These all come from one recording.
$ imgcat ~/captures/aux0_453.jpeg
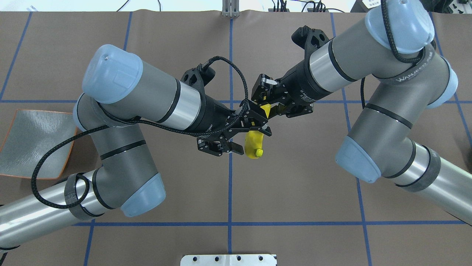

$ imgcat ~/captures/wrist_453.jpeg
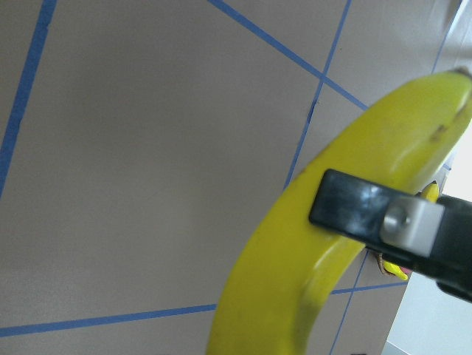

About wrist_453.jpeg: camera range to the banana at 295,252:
12.4 centimetres
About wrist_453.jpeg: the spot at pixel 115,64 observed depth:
34.1 centimetres
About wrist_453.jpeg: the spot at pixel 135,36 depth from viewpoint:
34.5 centimetres
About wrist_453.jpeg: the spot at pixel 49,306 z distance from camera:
36.4 centimetres
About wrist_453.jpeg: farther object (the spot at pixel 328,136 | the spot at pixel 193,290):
the spot at pixel 328,136
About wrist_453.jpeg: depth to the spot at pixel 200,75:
40.8 centimetres
